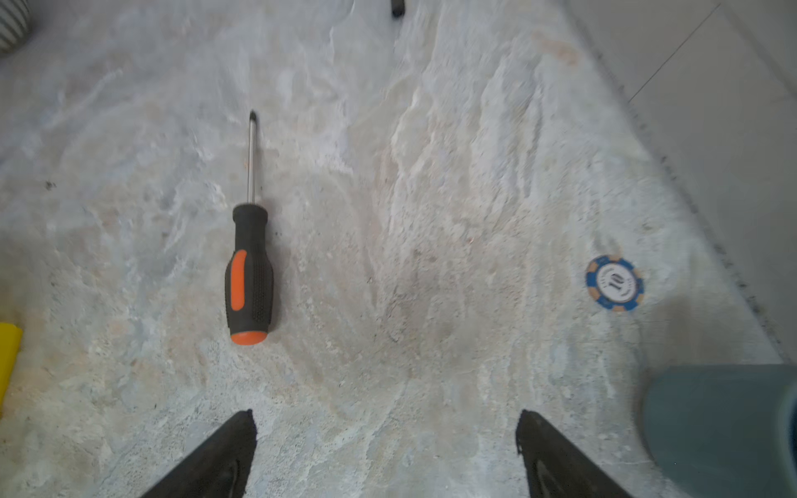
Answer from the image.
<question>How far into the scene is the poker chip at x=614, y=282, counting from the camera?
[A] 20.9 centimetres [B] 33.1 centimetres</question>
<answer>A</answer>
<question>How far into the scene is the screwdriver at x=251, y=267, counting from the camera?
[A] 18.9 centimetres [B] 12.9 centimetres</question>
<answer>A</answer>
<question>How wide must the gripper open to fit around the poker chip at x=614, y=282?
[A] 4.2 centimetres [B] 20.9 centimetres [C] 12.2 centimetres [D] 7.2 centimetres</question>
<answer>A</answer>
